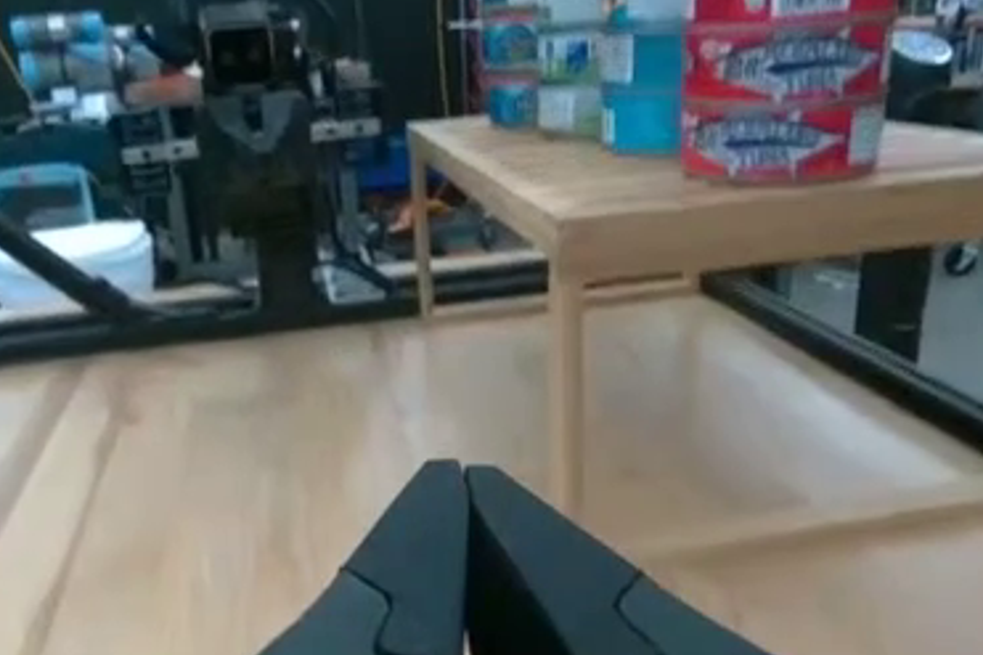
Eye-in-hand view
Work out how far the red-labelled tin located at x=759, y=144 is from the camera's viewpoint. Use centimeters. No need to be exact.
I'd estimate 36 cm.

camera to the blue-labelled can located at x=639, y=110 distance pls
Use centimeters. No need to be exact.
Somewhere near 45 cm.

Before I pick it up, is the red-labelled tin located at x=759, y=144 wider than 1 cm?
Yes

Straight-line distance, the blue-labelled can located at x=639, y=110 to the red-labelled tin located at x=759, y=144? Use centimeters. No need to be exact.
That's roughly 10 cm.

